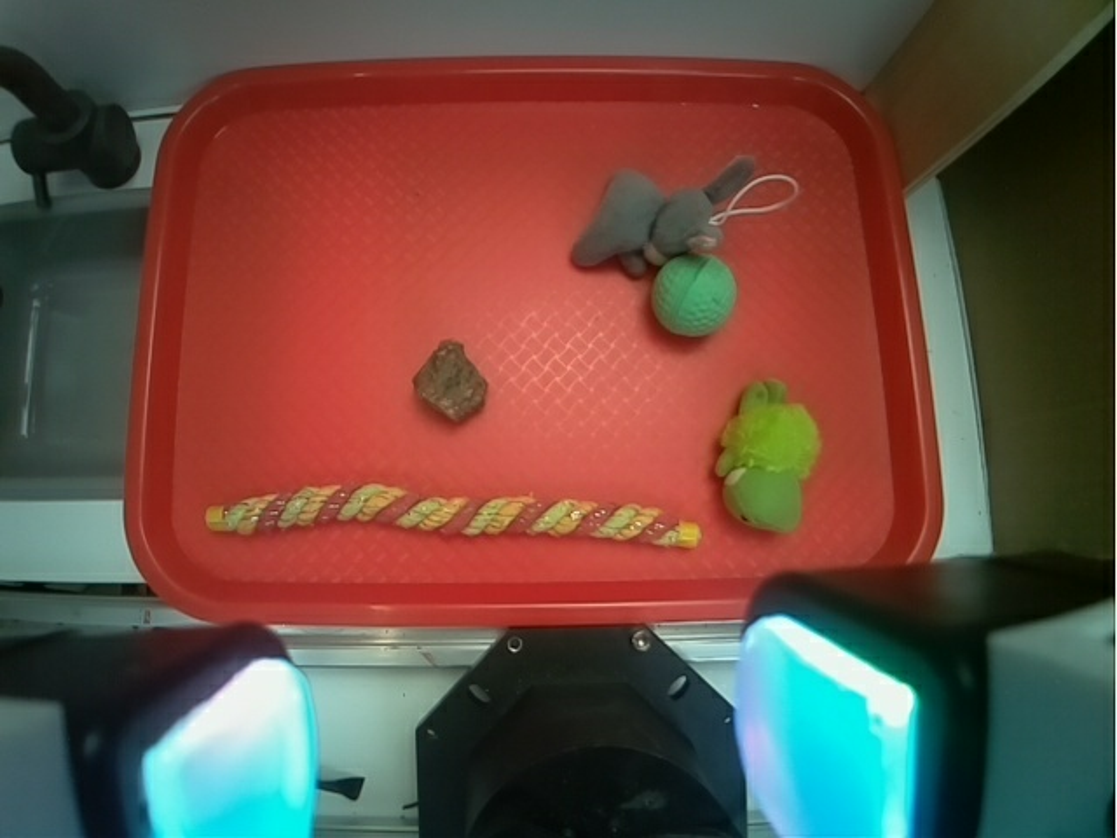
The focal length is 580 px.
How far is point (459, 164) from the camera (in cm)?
31.4
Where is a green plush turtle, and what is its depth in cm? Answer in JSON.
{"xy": [768, 458], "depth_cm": 27.1}
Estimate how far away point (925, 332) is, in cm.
30.9
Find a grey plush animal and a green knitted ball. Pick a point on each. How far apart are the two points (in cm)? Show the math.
Grey plush animal: pixel (655, 217), depth ≈ 29.0 cm
Green knitted ball: pixel (693, 294), depth ≈ 27.9 cm
Gap across the image ≈ 4.5 cm
Depth gap = 29.0 − 27.9 = 1.1 cm
Straight-line distance = √(gap across the image² + depth gap²) = √(4.5² + 1.1²) = 4.6 cm
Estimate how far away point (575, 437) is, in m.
0.297
